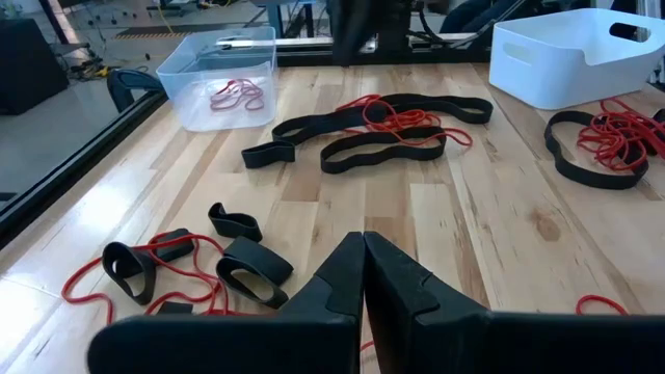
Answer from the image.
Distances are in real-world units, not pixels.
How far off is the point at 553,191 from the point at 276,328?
35.1 centimetres
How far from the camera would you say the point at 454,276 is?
24.7 centimetres
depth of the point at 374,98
47.3 centimetres
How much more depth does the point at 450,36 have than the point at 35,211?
30.1 centimetres
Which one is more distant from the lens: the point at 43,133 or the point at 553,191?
the point at 43,133
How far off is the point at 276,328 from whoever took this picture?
3.4 centimetres
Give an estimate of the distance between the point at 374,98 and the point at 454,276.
29.9 centimetres
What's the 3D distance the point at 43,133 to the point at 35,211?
271.6 centimetres
